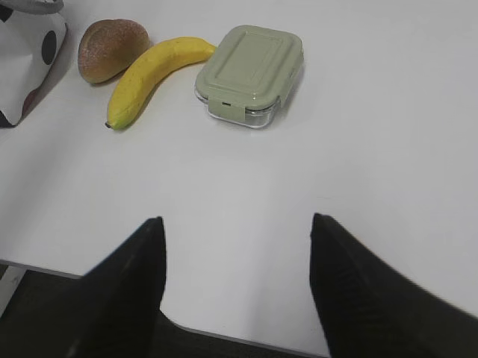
If the wrist camera were remounted upside down, on which side of the banana would the gripper show up in its photos, left or right?
A) left
B) right
-> A
Were the banana dragged directly toward the gripper, would it drift left or right in this view?
A) right
B) left
-> A
